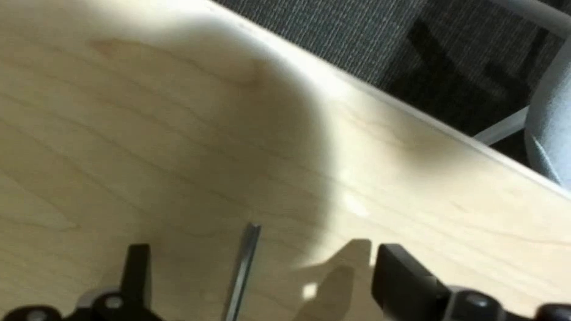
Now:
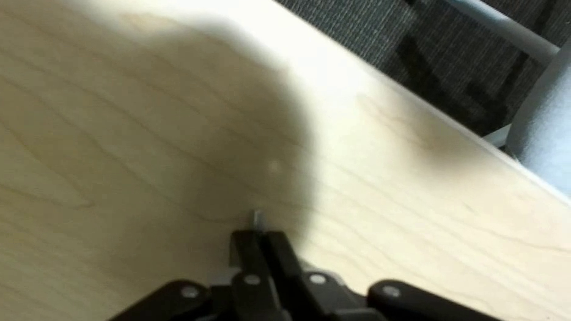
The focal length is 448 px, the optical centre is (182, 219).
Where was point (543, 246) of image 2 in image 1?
[541, 240]
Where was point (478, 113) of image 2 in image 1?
[499, 94]
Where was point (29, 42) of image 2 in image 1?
[3, 76]
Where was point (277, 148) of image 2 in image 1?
[255, 160]
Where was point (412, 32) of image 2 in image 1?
[423, 16]
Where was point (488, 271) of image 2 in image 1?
[485, 269]
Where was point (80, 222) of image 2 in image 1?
[67, 244]
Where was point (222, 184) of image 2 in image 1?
[203, 199]
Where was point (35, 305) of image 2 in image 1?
out of view
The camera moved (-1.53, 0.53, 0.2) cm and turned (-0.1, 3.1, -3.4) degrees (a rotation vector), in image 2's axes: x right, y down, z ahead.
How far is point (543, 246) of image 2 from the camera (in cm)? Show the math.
Same point in image 1: (541, 240)
Lens distortion: small
Corrected for the turn = (541, 240) rotated by (0.1, -3.1, 3.4) degrees = (501, 258)
Disparity in x = 501 - 543 = -42 px
Pixels from centre = 501 - 182 = 319 px
Depth = (focal length * move right - pixels from centre * move ahead) / disparity = (448 * (-1.53) - 319 * 0.2) / (-42) = (-685.44 - 63.8) / (-42) = -749.24 / (-42) = 17.8 cm
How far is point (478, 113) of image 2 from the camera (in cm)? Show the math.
Same point in image 1: (499, 94)
Lens distortion: small
Corrected for the turn = (499, 94) rotated by (0.1, -3.1, 3.4) degrees = (471, 115)
Disparity in x = 471 - 478 = -7 px, too small to triangulate
Depth by eye: about 94.7 cm
